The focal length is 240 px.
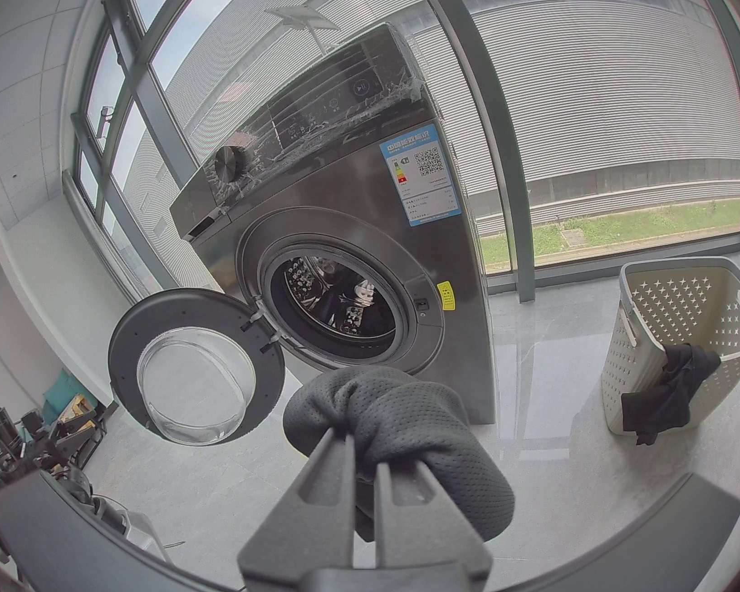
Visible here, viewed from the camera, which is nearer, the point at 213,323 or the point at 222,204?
the point at 222,204

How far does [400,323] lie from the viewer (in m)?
0.43

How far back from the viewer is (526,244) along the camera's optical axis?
74.9cm

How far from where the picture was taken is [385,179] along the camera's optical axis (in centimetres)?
27.3

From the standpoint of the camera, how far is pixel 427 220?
29.2cm

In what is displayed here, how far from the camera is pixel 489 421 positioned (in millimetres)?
569

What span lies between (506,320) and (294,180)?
896 mm

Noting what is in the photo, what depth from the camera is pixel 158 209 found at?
1.44 meters

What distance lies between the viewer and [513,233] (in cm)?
74.1

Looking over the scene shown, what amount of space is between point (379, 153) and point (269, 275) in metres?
0.33

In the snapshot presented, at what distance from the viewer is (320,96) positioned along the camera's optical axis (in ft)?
0.73

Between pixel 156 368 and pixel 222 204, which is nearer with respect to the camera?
pixel 222 204

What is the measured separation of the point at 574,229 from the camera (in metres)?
0.77

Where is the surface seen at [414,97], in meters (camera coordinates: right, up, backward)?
(0.050, 0.209, -0.201)

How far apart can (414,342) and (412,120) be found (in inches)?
14.60

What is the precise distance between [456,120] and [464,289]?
0.70 meters

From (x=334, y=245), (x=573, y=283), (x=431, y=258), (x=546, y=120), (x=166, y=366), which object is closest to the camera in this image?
(x=431, y=258)

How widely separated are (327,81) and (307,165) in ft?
0.36

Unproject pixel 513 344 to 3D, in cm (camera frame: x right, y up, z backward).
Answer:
(51.4, -17.4, -76.6)

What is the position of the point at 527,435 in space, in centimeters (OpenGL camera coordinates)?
(42.7, -37.7, -51.5)

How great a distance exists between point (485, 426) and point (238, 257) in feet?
2.54

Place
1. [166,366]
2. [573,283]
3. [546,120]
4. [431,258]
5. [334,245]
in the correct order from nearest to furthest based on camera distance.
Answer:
[431,258] < [334,245] < [166,366] < [546,120] < [573,283]

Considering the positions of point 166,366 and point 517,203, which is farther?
point 517,203
